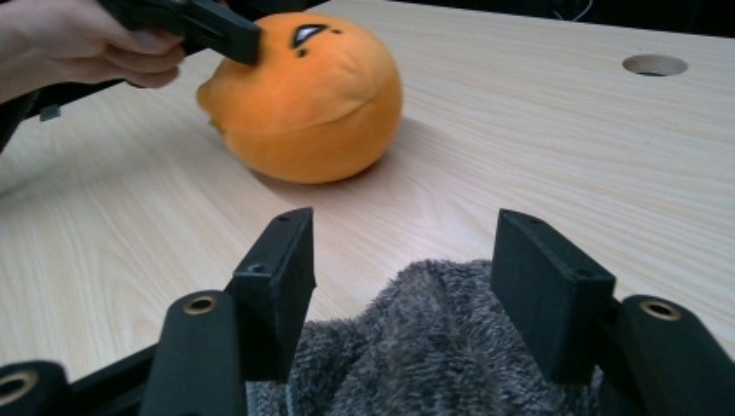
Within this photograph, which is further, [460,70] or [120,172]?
[460,70]

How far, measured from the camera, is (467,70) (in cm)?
39.2

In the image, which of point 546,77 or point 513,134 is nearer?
point 513,134

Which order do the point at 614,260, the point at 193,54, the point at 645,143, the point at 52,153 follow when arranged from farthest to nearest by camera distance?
the point at 193,54
the point at 52,153
the point at 645,143
the point at 614,260

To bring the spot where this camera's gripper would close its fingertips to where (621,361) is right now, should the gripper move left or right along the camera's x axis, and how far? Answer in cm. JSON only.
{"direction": "right", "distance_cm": 3.2}

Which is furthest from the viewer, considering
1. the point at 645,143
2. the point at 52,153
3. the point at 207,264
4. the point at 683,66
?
the point at 52,153

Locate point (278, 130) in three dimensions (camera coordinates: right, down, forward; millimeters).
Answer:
(-54, -47, 228)

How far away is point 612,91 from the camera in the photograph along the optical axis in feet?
1.05

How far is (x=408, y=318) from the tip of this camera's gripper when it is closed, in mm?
63

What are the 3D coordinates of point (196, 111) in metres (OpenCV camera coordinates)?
(-0.191, -0.108, 0.421)

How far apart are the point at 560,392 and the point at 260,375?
87mm

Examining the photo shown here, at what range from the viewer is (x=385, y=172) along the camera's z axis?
0.28 meters

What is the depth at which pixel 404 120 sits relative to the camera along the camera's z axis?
0.34 meters

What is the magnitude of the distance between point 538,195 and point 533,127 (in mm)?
83

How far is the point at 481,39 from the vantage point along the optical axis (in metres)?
0.45

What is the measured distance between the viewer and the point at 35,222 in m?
0.30

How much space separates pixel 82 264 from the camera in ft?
0.85

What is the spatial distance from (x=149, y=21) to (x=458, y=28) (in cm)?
39.0

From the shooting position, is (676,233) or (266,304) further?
(676,233)

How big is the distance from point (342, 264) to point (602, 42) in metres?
0.38

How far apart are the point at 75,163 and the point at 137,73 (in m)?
0.18

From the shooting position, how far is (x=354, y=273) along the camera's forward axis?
0.710ft

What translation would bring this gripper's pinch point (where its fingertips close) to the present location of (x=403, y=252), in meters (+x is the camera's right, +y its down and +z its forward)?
(0.012, 0.020, 0.110)

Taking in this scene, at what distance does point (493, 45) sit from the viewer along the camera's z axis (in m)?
0.43

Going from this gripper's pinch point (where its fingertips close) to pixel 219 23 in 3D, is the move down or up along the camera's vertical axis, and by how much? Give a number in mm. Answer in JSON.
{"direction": "up", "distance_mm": 109}

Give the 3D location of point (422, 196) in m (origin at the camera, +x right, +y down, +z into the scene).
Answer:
(0.037, -0.008, 0.256)

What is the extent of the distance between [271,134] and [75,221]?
0.19m
